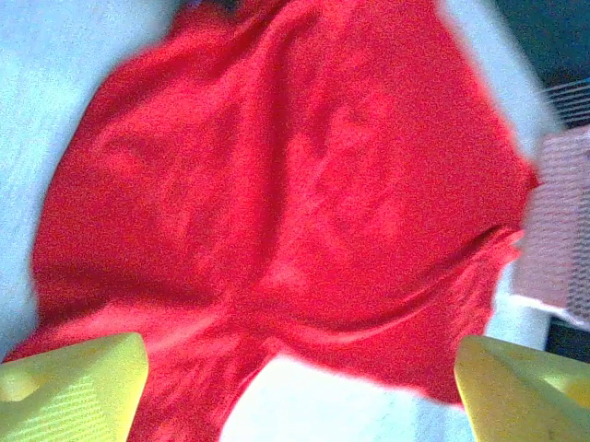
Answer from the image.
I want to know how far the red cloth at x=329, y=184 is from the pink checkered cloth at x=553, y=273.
0.470 m
